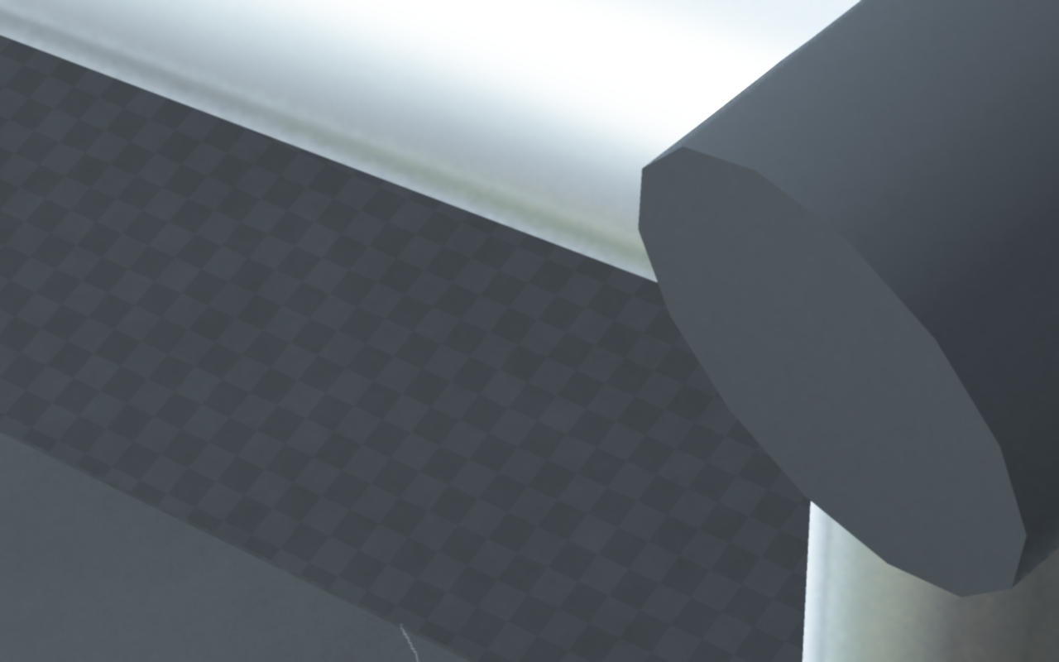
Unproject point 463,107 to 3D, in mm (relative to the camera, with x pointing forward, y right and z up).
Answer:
(583, -10, 34)

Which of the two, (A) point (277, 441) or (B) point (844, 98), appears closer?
(B) point (844, 98)

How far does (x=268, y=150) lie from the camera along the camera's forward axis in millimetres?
2331

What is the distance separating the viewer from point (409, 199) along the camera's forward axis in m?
2.291

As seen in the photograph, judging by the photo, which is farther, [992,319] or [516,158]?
[516,158]

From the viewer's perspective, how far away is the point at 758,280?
1.711 ft

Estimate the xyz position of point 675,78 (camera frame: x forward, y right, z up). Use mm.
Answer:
(549, 21, 36)

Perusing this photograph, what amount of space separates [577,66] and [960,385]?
98 millimetres

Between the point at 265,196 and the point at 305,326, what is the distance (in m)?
0.105

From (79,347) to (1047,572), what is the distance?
5.649ft

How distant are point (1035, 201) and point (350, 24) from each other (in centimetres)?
14.4

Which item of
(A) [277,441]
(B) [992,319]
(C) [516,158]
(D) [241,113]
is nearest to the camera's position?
(B) [992,319]

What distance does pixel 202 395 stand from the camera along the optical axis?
2.223 m

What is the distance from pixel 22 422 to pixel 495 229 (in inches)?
11.69

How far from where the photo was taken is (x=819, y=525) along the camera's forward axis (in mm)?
609

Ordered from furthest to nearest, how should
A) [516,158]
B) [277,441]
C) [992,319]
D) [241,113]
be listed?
[277,441] → [241,113] → [516,158] → [992,319]

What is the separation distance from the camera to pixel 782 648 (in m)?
2.059

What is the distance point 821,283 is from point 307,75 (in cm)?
13.5

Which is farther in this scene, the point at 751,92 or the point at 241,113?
the point at 241,113

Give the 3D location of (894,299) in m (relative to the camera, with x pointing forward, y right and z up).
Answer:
(0.490, 0.046, 0.004)

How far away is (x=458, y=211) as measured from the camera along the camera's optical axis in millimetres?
2279

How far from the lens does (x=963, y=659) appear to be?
59.7 cm

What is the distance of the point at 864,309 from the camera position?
50.0cm
